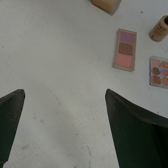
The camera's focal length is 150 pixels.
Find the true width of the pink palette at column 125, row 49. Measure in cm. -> about 4.4 centimetres
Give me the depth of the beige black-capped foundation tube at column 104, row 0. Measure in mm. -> about 382 millimetres
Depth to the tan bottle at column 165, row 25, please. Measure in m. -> about 0.333 metres
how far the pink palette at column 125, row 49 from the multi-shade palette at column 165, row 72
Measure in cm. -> about 10.3 centimetres
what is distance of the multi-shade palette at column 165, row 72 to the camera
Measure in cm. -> about 34.2 centimetres
